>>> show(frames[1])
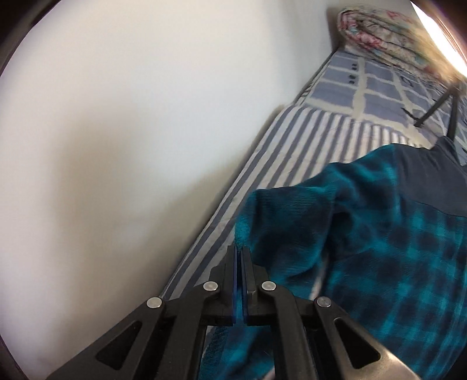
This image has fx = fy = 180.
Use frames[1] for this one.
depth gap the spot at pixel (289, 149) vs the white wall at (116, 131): 13.8 centimetres
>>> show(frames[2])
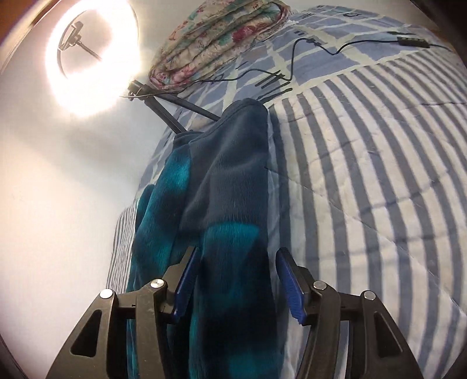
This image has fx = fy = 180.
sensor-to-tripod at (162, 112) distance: 29.4 centimetres
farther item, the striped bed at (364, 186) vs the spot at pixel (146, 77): the spot at pixel (146, 77)
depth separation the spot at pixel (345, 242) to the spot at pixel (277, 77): 18.5 centimetres
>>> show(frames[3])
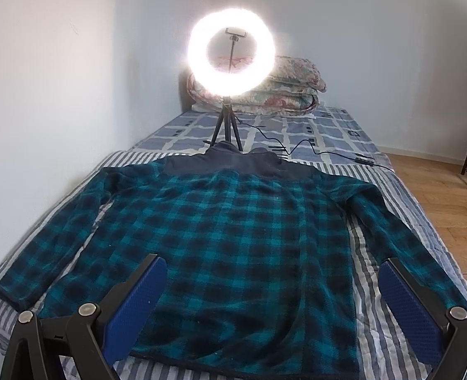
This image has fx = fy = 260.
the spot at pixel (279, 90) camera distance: 124.7 centimetres
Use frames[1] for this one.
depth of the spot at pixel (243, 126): 28.7 centimetres
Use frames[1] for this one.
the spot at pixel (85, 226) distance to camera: 15.2 centimetres
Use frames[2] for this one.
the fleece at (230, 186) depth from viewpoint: 13.0 centimetres
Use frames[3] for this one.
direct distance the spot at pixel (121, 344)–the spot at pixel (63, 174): 72.4 centimetres
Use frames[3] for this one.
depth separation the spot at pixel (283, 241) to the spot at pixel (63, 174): 15.9 centimetres
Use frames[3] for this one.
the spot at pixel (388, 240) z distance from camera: 40.6 centimetres
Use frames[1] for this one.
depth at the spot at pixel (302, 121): 30.5 centimetres
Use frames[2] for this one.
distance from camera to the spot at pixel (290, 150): 16.4 centimetres
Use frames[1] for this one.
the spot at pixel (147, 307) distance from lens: 5.8 centimetres
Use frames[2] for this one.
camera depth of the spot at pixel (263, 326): 9.0 centimetres
